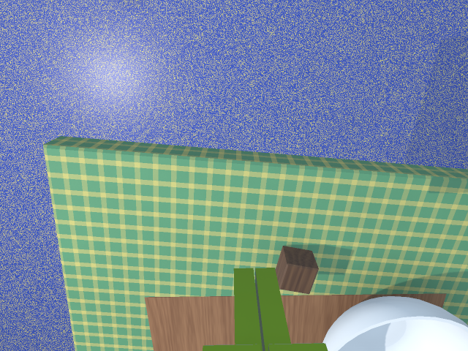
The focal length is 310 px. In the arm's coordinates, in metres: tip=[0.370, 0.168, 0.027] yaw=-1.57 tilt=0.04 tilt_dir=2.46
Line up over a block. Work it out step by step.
Block: pixel (296, 270)
Where the gripper would land: (248, 194)
Error right in the picture ≈ 0.037 m
Error up in the picture ≈ -0.054 m
Picture right, in the arm's axes = (cos(yaw), sin(yaw)) = (cos(-1.57), sin(-1.57)) = (0.001, -1.000)
Picture up, in the arm's axes = (-sin(yaw), cos(yaw)) = (1.000, 0.001)
Move = error right × picture right + error up × picture up = 0.037 × (0.001, -1.000) + (-0.054) × (1.000, 0.001) = (-0.054, -0.037) m
Goal = tip + move = (0.370, 0.168) + (-0.054, -0.037) = (0.316, 0.131) m
Length of the move = √((-0.054)² + (-0.037)²) = 0.065 m
Lined up to begin with (within 0.02 m)? 0.065 ≥ 0.02, so no
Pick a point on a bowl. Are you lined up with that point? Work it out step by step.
Bowl: pixel (397, 331)
Where the gripper would land: (248, 194)
Error right in the picture ≈ 0.142 m
Error up in the picture ≈ -0.143 m
Picture right, in the arm's axes = (cos(yaw), sin(yaw)) = (cos(-1.57), sin(-1.57)) = (0.001, -1.000)
Picture up, in the arm's axes = (-sin(yaw), cos(yaw)) = (1.000, 0.001)
Move = error right × picture right + error up × picture up = 0.142 × (0.001, -1.000) + (-0.143) × (1.000, 0.001) = (-0.143, -0.142) m
Goal = tip + move = (0.370, 0.168) + (-0.143, -0.142) = (0.227, 0.026) m
Length of the move = √((-0.143)² + (-0.142)²) = 0.202 m
Lined up (within 0.02 m)? 0.202 ≥ 0.02, so no
